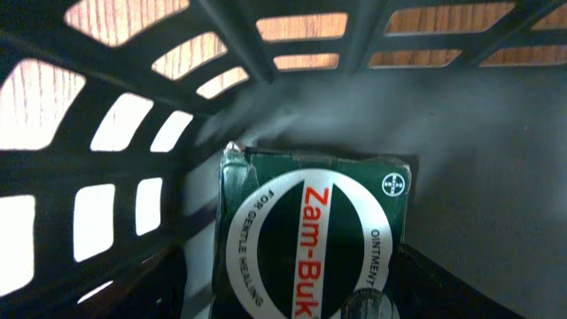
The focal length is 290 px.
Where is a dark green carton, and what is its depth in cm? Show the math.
Location: (312, 216)
Endpoints: (216, 230), (398, 243)
Span in pixels = √((398 - 216)² + (243 - 230)²) = 182 px
True span ≈ 5.9 cm
Distance from the camera = focal length · true span / span in pixels = 290 · 5.9 / 182 = 9.4 cm
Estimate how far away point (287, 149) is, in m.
0.116
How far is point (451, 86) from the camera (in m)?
0.110
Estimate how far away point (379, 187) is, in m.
0.092
